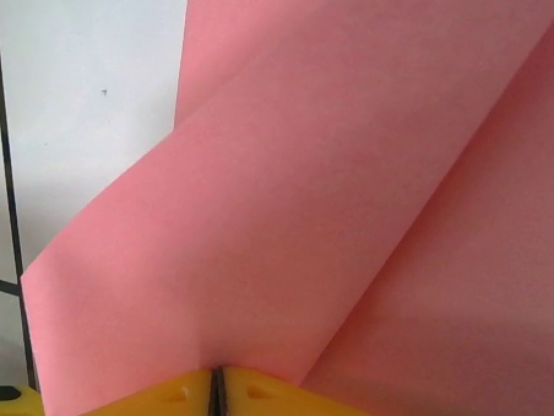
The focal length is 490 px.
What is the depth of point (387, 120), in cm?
7.4
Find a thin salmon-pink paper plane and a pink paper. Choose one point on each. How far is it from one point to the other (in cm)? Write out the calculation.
Thin salmon-pink paper plane: at (362, 219), depth: about 7.9 cm
Pink paper: at (234, 247), depth: about 9.0 cm
Difference across the image: about 2.1 cm
Depth difference = 9.0 - 7.9 = 1.1 cm
Distance = sqrt(difference across the image^2 + depth difference^2) = sqrt(2.1^2 + 1.1^2) = 2.4 cm
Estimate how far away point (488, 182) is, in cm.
7.0
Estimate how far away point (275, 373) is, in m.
0.093
